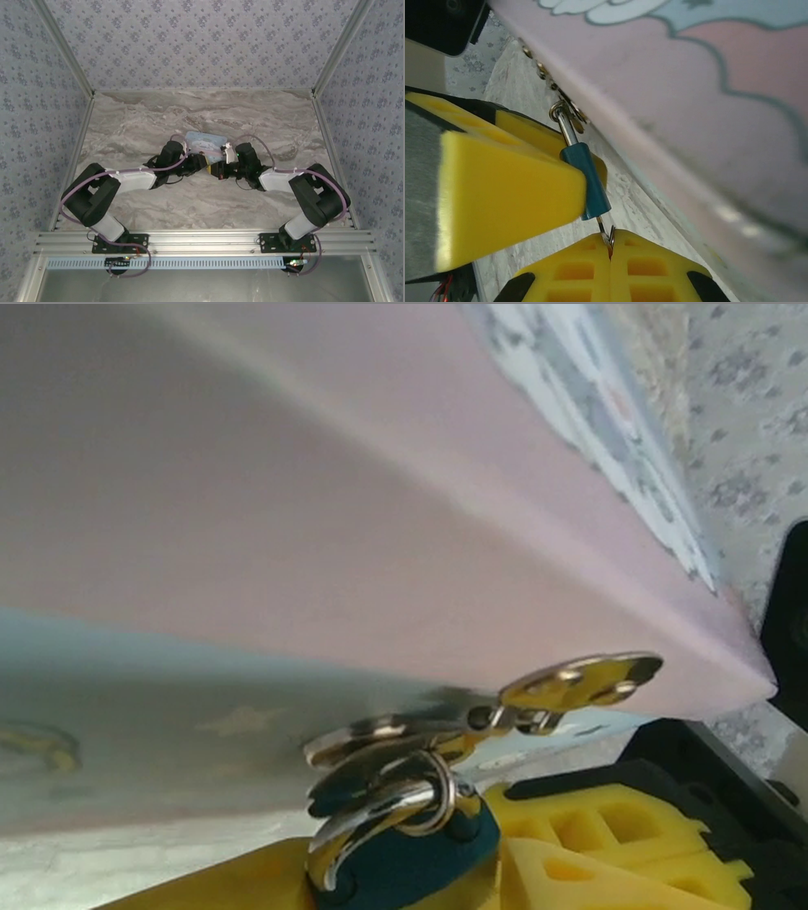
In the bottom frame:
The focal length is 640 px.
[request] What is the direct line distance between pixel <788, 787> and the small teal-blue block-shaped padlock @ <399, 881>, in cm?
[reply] Best guess: 11.4 cm.
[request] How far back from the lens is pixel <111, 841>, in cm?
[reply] I'd say 13.7 cm.
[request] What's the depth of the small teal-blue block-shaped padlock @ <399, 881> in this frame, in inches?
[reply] Maybe 3.0 in.
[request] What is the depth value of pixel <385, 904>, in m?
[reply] It's about 0.074 m away.
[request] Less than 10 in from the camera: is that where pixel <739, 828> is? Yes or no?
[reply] Yes.
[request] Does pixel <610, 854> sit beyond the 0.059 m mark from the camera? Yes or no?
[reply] Yes.
